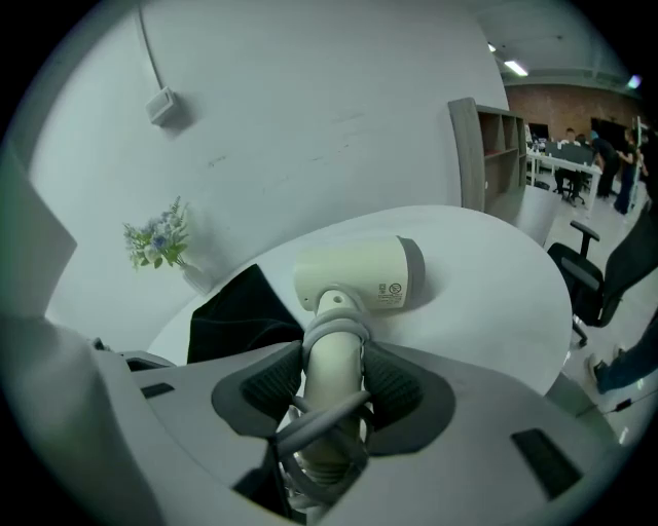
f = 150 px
Judge whether the spot at x=295, y=195 lies more than 38 inches away from the camera.
=> nope
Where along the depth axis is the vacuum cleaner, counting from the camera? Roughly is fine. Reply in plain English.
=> The camera can't see the vacuum cleaner from here.
Point to the cream plastic hair dryer.
=> x=360, y=272
